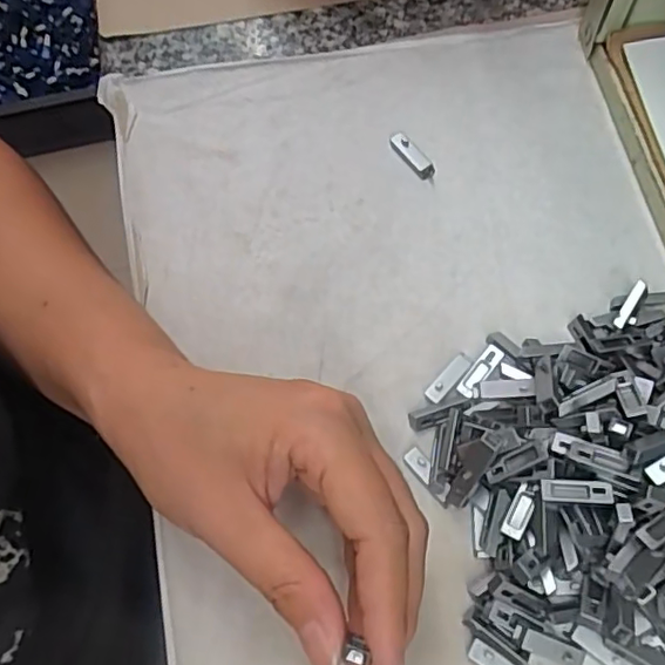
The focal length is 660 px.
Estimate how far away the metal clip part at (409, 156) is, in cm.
30.7
